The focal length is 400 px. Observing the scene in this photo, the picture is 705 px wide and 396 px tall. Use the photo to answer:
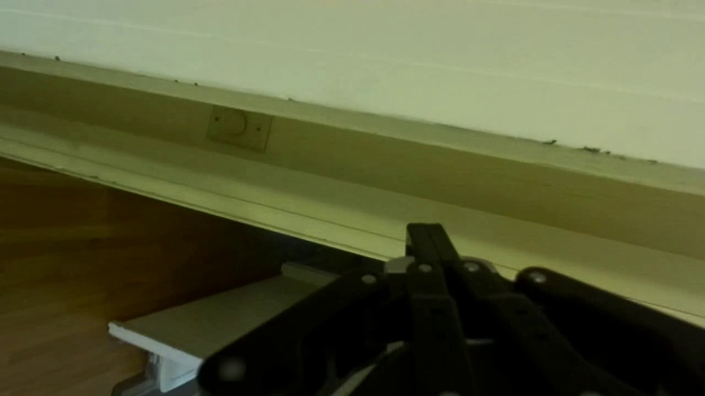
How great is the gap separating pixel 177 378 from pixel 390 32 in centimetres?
222.1

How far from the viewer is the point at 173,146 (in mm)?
686

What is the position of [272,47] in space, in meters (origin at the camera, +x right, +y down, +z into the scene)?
(-0.054, -0.101, 0.266)

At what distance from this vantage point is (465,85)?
0.745ft

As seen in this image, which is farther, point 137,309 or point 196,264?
point 196,264

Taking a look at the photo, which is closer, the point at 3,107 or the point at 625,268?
the point at 625,268

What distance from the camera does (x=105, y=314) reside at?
71.41 inches

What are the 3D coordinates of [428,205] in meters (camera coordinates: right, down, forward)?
(0.101, 0.007, 0.563)

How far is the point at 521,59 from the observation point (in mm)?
232

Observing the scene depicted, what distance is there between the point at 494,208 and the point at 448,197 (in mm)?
62

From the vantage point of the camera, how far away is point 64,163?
720 millimetres

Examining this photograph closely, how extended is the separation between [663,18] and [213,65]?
272mm

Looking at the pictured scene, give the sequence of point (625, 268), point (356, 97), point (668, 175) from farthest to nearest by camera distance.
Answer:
point (625, 268)
point (356, 97)
point (668, 175)

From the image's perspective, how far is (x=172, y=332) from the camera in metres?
1.904

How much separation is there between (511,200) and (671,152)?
1.140 feet

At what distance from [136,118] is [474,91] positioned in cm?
66.4

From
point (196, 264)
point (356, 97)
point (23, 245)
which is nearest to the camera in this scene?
point (356, 97)

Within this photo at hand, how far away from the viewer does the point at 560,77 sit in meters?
0.221

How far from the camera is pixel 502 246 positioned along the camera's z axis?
52.8 cm

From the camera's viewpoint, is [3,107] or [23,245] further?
[23,245]

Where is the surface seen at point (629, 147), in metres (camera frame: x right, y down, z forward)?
(0.130, -0.025, 0.192)

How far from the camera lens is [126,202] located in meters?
1.848

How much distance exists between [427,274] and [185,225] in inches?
90.11
